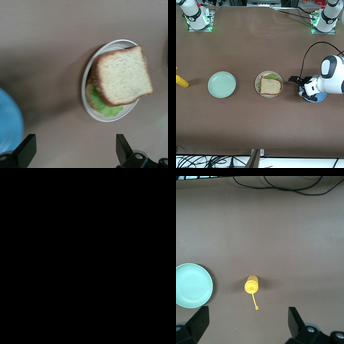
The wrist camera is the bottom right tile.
Operator: How much distance lies between the mint green plate at (190, 285) and the yellow bottle at (251, 284), point to point? Report lengths in inches.
Robot: Around 12.6 inches
Operator: What is the depth value of the surface at (258, 184)? Report lengths in inches.
Robot: Around 23.1 inches
Operator: Can you tell how far the mint green plate at (190, 285) is from the camera? Report lengths in inches.
Robot: Around 23.6 inches
Operator: Measure how far the surface at (259, 195) and the surface at (280, 275) are from each other. Report lengths in inches.
Robot: Around 14.4 inches
